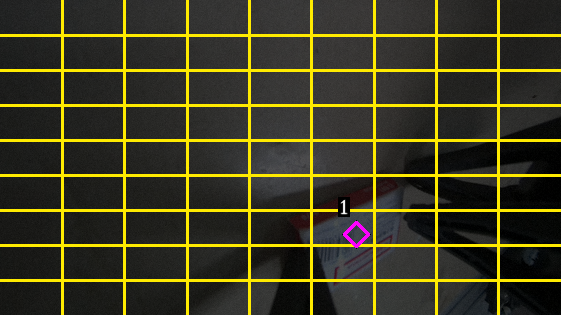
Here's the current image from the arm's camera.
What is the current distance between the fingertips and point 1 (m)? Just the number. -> 0.031
